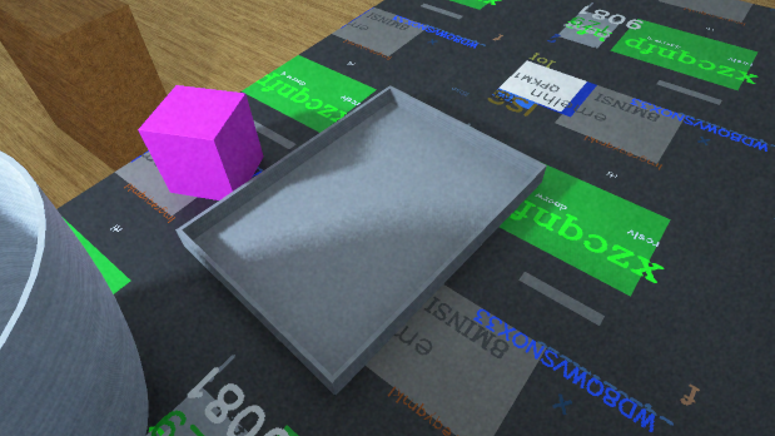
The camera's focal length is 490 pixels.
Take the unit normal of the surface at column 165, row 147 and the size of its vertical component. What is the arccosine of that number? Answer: 90°
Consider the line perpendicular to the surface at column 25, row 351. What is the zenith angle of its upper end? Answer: 90°
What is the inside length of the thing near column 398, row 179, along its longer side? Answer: 22 cm
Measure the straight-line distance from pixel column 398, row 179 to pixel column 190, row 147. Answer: 16 cm
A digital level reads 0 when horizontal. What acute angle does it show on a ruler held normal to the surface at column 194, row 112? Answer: 90°
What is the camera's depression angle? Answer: 50°
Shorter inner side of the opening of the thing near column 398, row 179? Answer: 16 cm
